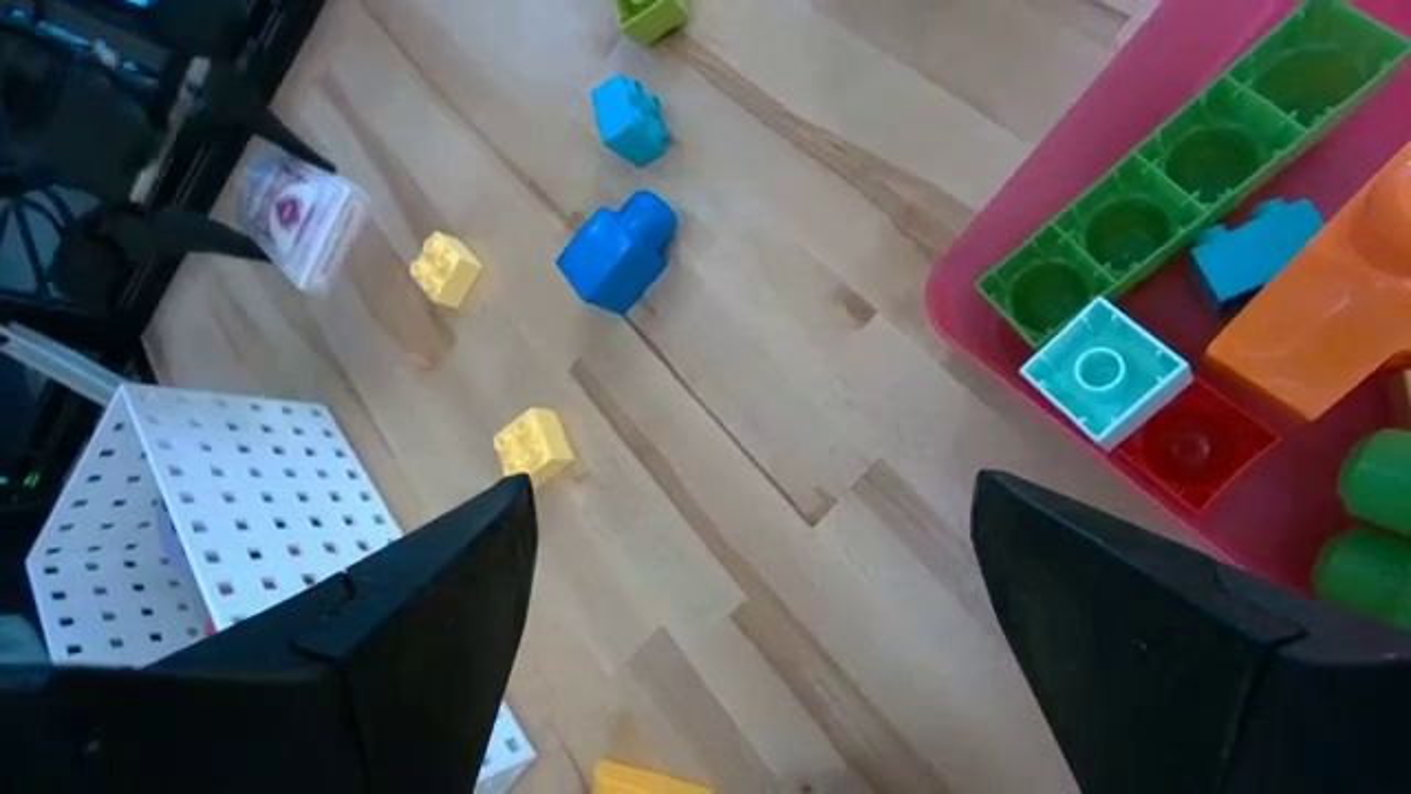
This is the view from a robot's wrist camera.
When passing the lighter blue block @ column 1105, row 371 over to the green block @ column 1326, row 58, does the object travel leftward in the photo?
No.
After turning the printed photo 180 degrees, which side of the green block @ column 1326, row 58 is the lighter blue block @ column 1105, row 371 on, left or right?
Right.
If a printed copy of the photo were rotated by 180 degrees once, where would the orange block @ column 1319, row 329 be, left or right?
Left.
